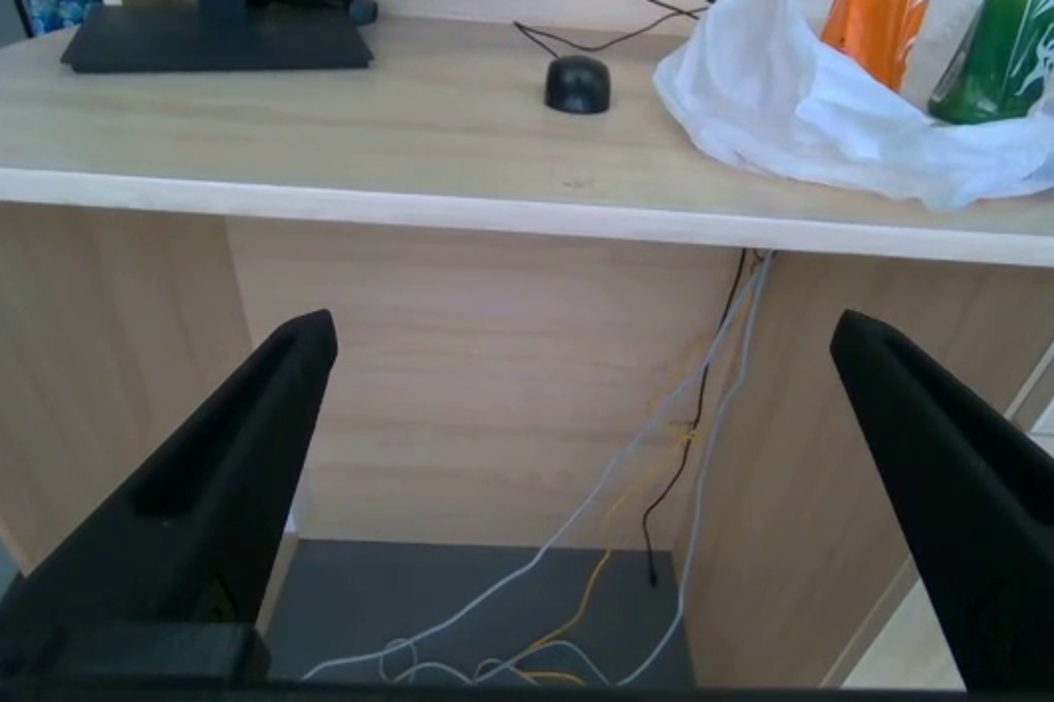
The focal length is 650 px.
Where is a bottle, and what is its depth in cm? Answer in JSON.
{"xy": [989, 90], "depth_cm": 45.3}
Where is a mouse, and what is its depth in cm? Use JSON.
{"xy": [578, 84], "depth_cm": 48.9}
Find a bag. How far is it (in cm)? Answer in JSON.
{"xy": [783, 108], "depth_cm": 36.7}
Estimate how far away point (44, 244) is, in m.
0.55
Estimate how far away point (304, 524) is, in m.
1.26
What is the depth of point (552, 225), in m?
0.35
